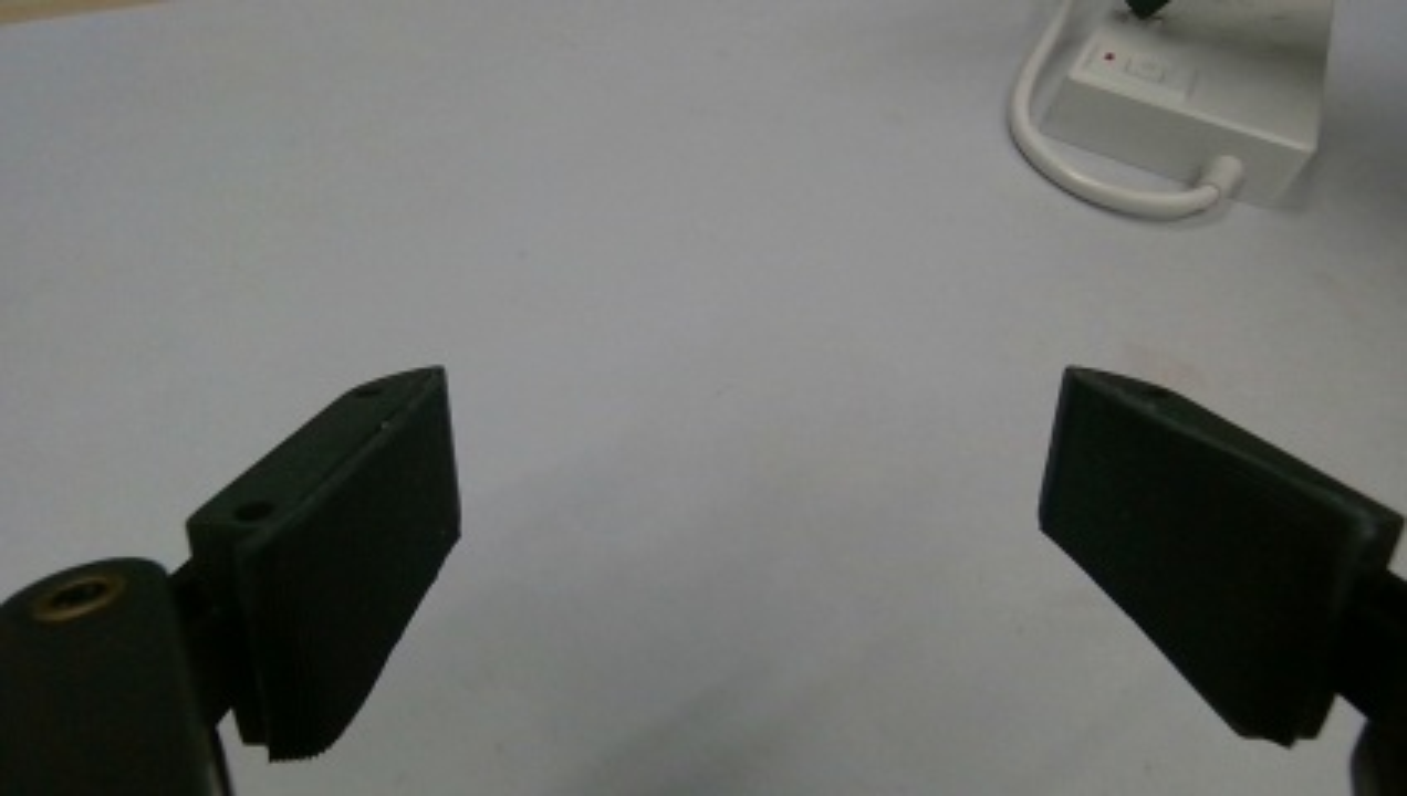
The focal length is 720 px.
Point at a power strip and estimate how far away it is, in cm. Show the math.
Pixel: (1192, 84)
Opposite edges: (1068, 77), (1322, 105)
Size in pixels = √((1322 − 1068)² + (105 − 77)²) = 256 px
Actual size ≈ 9.3 cm
Distance from the camera = focal length × actual size / size in pixels = 720 × 9.3 / 256 = 26.2 cm
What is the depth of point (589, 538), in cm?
16.0
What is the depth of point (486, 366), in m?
0.189
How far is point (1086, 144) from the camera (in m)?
0.274
